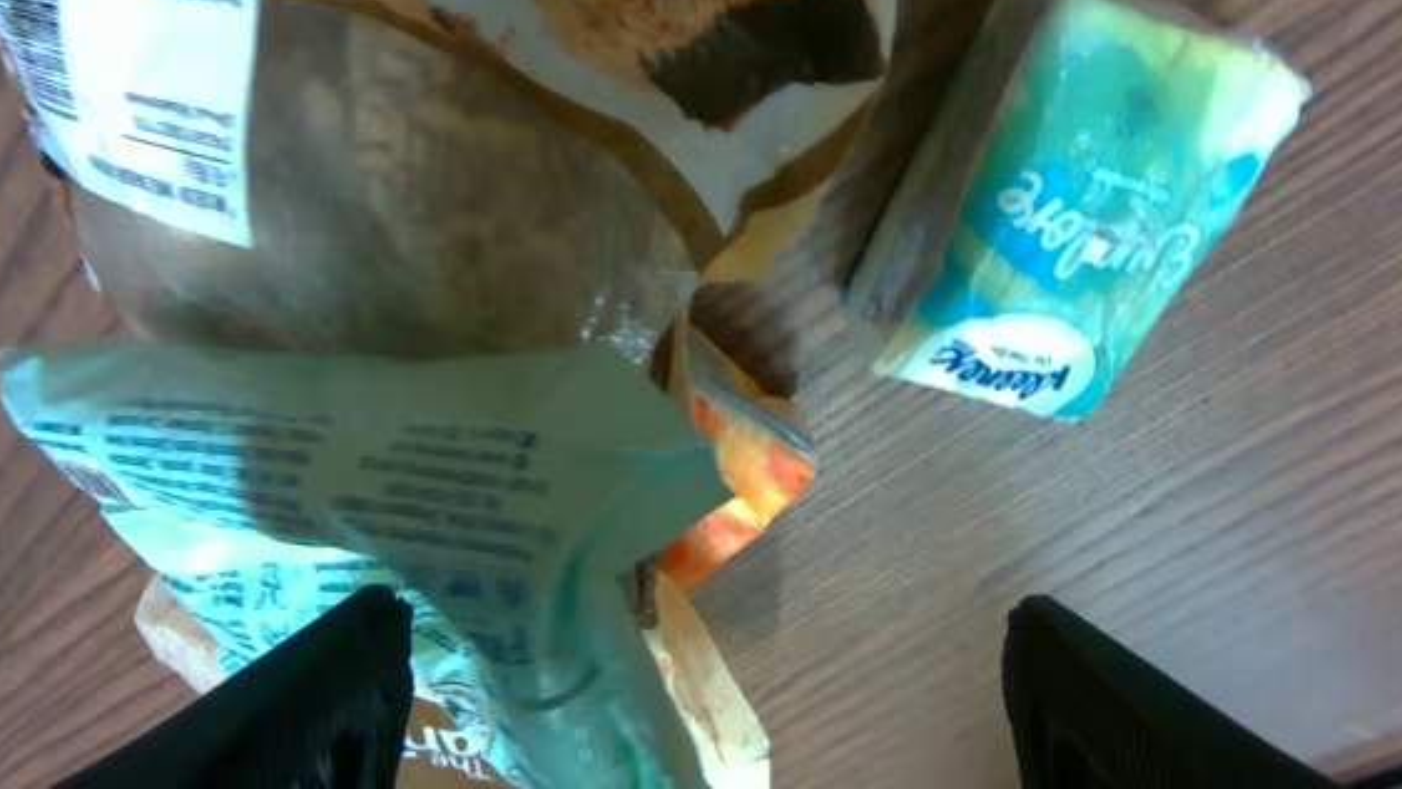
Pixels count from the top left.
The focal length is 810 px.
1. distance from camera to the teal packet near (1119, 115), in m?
I'd say 0.124 m.
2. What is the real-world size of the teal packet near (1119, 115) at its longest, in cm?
close to 7.2 cm
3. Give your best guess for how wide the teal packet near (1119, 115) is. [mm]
Around 51 mm across.
